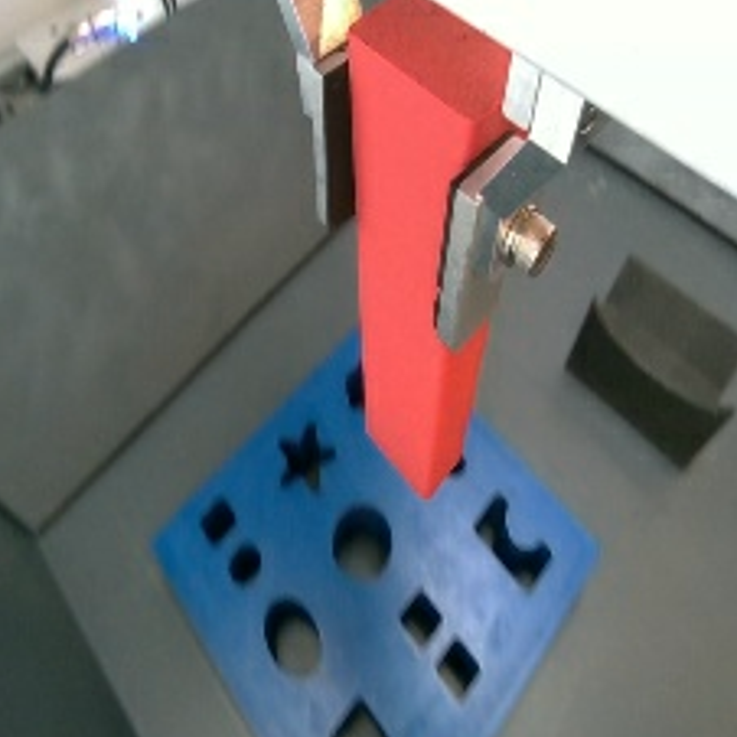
1. Is the fixture located at 670,353 less than 12 inches away from where the picture was taken? Yes or no?
No.
2. Depth to point 96,242, please. [inches]
Around 17 inches.
3. Can you tell how far point 53,565 is from the camera (inches)?
Around 16 inches.
4. Estimate how far from the lens point 324,308 is. [inches]
Around 20 inches.
